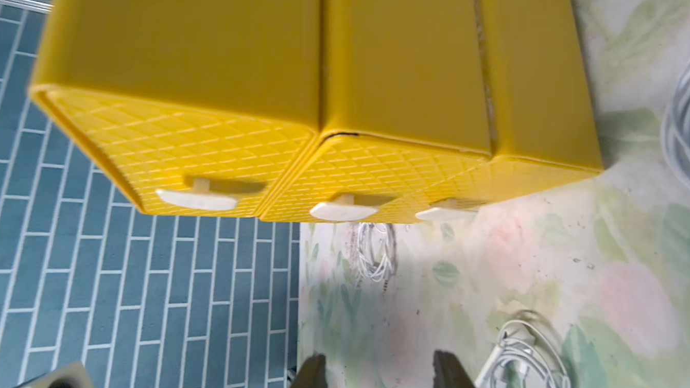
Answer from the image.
Lining up with the pulled-out yellow plastic drawer at pixel (178, 74) — what's the left/right and up/down move for the gripper? Answer in a sentence. Answer: 56 millimeters left and 66 millimeters up should do it.
How much distance separates the camera from the pulled-out yellow plastic drawer at pixel (178, 74)? Tell me briefly. Answer: Somewhere near 101 millimeters.
